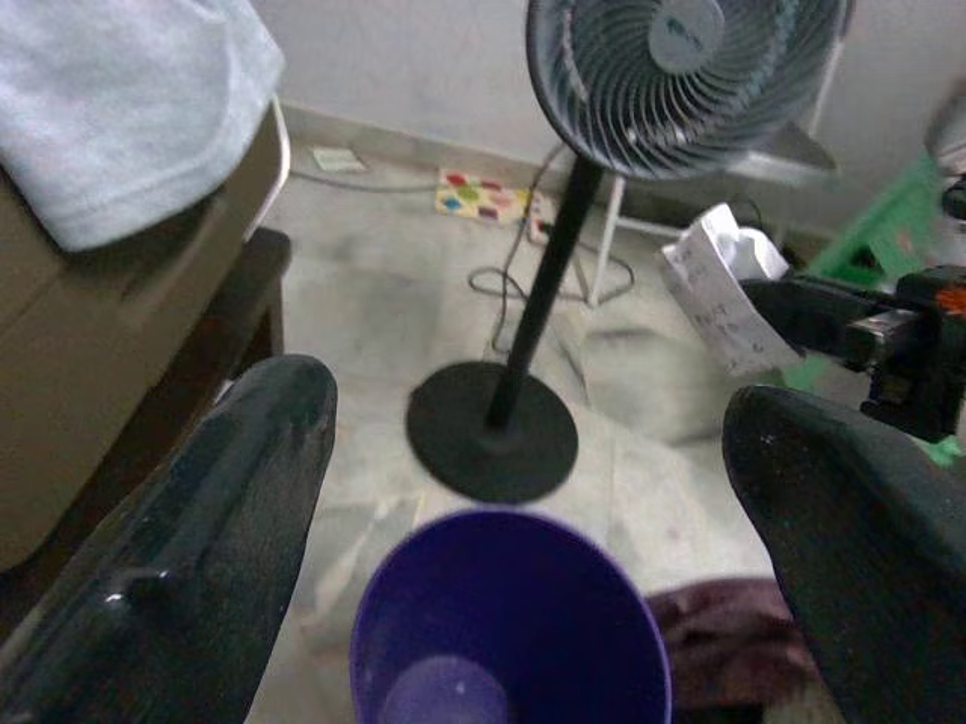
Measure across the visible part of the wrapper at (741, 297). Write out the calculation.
Actual size ≈ 8.4 cm
Opposite edges: (691, 226), (789, 364)
Size in the image = √((789 - 691)² + (364 - 226)²) = 169 px
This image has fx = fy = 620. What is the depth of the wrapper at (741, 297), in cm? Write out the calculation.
Distance from the camera = focal length · actual size / size in the image = 620 · 8.4 / 169 = 30.8 cm
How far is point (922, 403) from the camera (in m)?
0.229
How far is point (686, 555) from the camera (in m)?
0.979
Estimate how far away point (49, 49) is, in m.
0.231
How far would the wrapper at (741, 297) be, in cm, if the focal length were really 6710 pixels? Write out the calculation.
Distance from the camera = focal length · actual size / size in the image = 6710 · 8.4 / 169 = 333.5 cm
